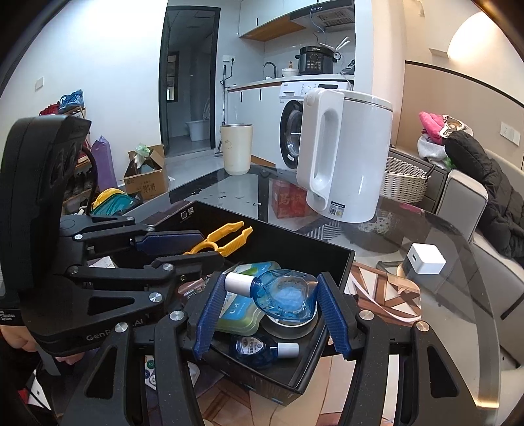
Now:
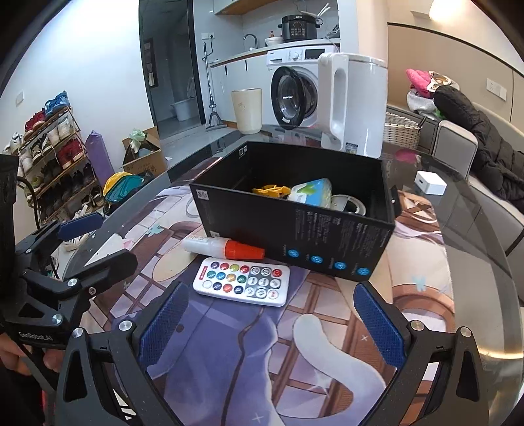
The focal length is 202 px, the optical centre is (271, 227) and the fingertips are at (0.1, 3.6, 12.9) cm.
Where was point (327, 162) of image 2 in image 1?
[279, 244]
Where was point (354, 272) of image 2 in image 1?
[268, 397]
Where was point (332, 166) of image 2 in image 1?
[284, 249]
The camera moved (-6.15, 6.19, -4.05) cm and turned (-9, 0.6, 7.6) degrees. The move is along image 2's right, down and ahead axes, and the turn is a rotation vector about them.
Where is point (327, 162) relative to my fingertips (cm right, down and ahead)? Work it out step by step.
Same point in image 1: (279, 244)
Lens distortion: too large to triangulate
Depth by eye ≈ 22.4 cm
Right of the camera ≈ 6.7 cm
Down from the camera ≈ -7.7 cm
Offset = (right, down, depth) - fingertips = (6.7, -7.7, 22.4) - (0.1, 3.6, 12.9) = (6.6, -11.3, 9.5) cm
Is that point where the fingertips would close? no
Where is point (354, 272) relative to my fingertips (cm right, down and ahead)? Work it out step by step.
Same point in image 1: (268, 397)
Lens distortion: too large to triangulate
Depth by eye ≈ 16.3 cm
Right of the camera ≈ 7.2 cm
Down from the camera ≈ 4.0 cm
Offset = (right, down, depth) - fingertips = (7.2, 4.0, 16.3) - (0.1, 3.6, 12.9) = (7.1, 0.4, 3.4) cm
Is that point where the fingertips would close? no
